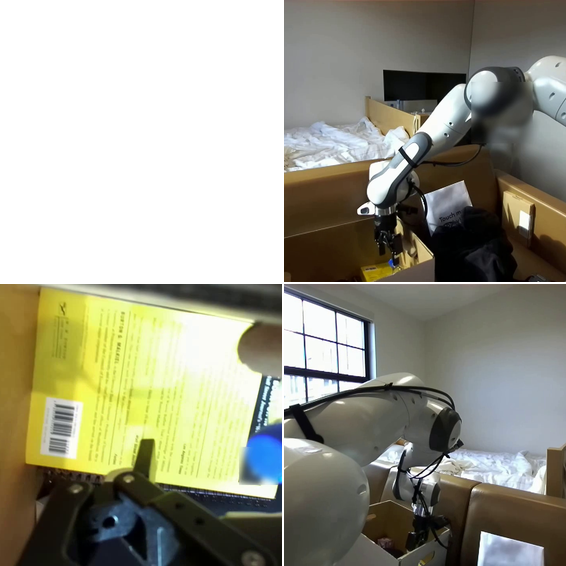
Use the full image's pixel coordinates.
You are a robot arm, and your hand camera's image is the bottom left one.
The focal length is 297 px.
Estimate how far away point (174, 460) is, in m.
0.250
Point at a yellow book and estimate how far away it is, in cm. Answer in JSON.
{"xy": [147, 387], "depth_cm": 23.6}
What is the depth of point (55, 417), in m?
0.236
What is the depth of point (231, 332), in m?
0.226
